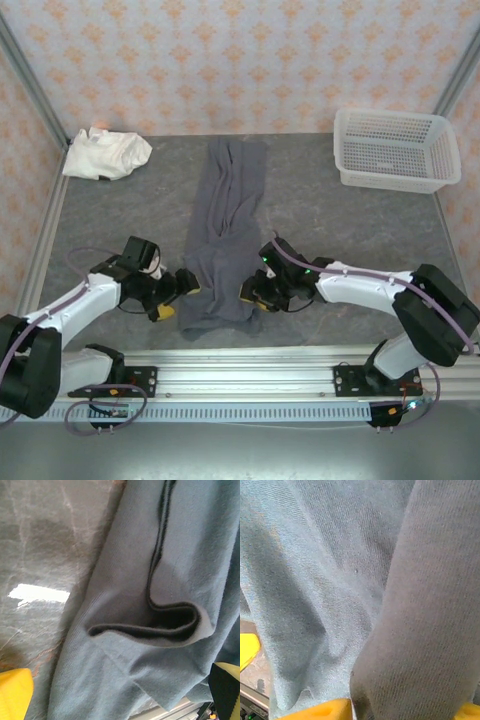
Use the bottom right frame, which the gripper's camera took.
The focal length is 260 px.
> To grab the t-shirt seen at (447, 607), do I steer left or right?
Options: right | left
right
